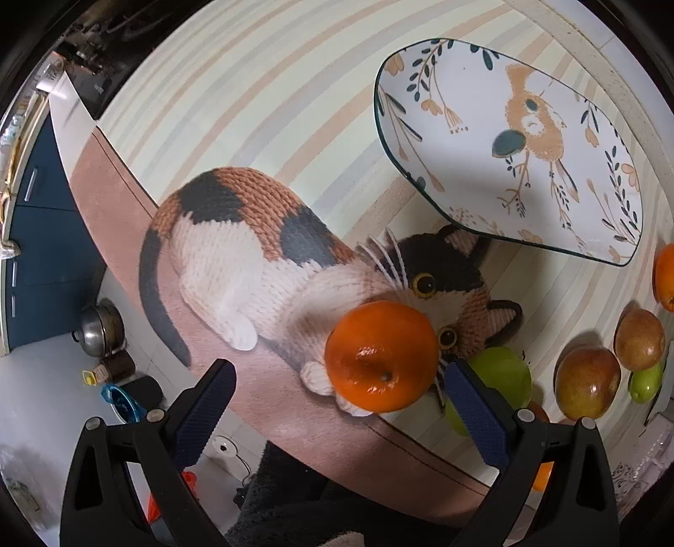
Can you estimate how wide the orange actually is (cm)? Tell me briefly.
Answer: The width of the orange is 6.1 cm.
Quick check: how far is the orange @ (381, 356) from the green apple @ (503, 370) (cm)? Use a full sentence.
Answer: The estimated distance from the green apple to the orange is 7.4 cm.
